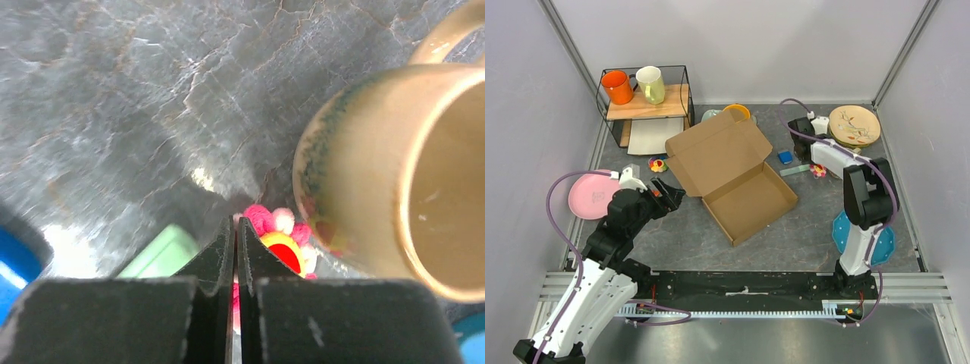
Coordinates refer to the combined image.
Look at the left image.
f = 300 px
The estimated depth of the mug near <349, 182> from the camera is 11 cm.
The estimated depth of the spot at pixel <29, 88> from the camera is 13 cm.
The estimated depth of the spot at pixel <110, 126> from the camera is 15 cm.
The estimated depth of the spot at pixel <323, 149> from the camera is 12 cm.
The estimated depth of the spot at pixel <92, 176> from the camera is 15 cm.
The estimated depth of the spot at pixel <435, 193> from the camera is 15 cm.
In camera coordinates, the spot at pixel <465, 350> has a depth of 22 cm.
